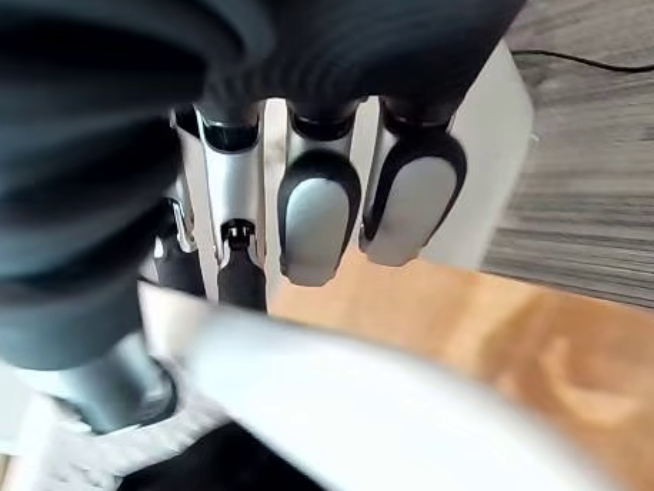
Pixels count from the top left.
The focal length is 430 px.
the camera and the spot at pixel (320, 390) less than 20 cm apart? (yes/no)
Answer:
yes
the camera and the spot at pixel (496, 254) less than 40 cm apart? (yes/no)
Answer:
no
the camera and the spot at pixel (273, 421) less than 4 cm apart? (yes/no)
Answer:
no
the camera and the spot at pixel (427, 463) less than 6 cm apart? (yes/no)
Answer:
no
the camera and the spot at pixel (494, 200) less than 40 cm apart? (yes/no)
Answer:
no
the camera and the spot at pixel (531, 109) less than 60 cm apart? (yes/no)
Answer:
no
